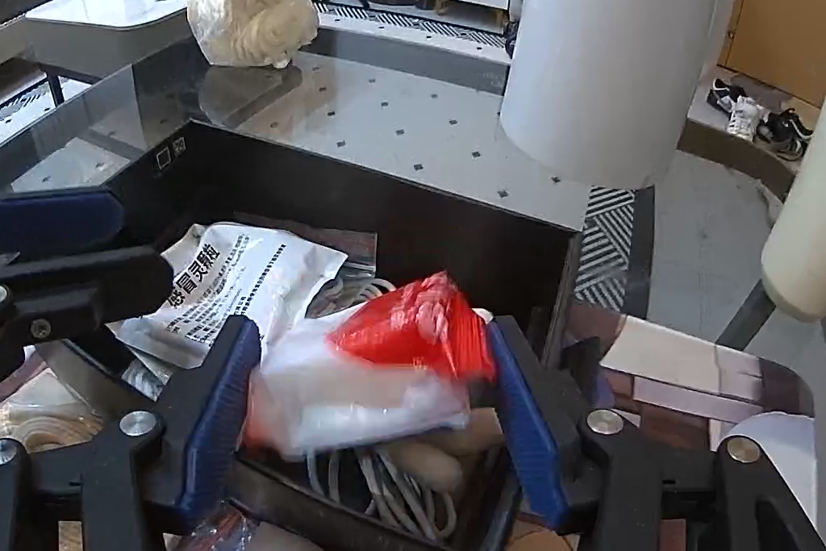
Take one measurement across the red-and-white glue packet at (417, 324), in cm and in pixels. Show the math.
Physical size ≈ 2.2 cm
Opposite edges: (409, 366), (427, 277)
Apparent size = √((427 − 409)² + (366 − 277)²) = 91 px
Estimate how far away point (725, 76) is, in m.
1.775
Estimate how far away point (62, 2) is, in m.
1.085
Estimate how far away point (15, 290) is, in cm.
9.0
